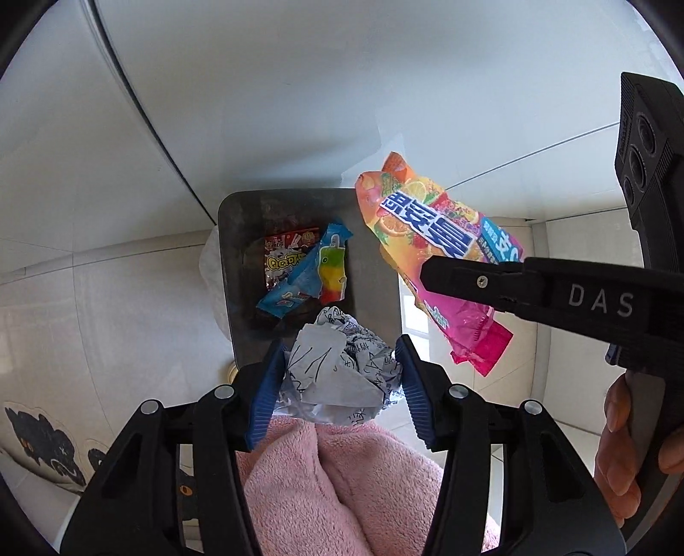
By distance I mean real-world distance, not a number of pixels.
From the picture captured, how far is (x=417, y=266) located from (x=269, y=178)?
0.684 feet

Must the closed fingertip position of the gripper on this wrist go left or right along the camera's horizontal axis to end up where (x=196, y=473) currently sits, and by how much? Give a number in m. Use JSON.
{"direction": "left", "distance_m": 0.032}

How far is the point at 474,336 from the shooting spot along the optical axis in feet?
0.38

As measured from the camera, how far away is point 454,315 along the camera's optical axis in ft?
0.39

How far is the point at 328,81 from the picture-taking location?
12.1 cm

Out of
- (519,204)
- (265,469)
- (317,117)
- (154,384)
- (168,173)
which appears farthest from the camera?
(519,204)

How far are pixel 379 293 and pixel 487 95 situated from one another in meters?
0.26

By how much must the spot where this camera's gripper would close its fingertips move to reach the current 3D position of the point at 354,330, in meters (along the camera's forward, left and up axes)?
(-0.008, -0.006, 0.009)

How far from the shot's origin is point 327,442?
392mm

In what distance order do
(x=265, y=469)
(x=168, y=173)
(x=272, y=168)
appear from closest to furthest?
1. (x=168, y=173)
2. (x=272, y=168)
3. (x=265, y=469)

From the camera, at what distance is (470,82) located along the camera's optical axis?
11.7cm

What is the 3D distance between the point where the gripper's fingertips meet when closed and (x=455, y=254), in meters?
0.08

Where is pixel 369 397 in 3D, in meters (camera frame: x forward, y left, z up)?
(0.093, -0.010, -0.047)

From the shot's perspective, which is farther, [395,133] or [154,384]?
[154,384]

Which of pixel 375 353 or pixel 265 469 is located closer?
pixel 375 353

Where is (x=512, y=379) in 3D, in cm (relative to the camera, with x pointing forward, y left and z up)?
(86.0, -70.3, -43.2)

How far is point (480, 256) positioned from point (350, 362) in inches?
3.43

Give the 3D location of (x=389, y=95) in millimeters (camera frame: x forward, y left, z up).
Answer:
(139, -30, 115)

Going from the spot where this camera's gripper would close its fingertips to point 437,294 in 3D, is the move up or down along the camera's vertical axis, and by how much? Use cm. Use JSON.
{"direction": "up", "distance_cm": 2.5}

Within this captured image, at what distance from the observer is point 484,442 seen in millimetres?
49

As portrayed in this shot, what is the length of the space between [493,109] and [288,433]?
1.766 feet

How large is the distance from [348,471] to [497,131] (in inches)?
18.89

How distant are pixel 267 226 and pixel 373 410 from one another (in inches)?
13.35

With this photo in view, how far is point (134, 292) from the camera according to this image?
463 millimetres

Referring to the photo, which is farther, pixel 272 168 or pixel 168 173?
pixel 272 168

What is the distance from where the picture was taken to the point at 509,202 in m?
0.51

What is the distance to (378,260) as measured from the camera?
0.33 m
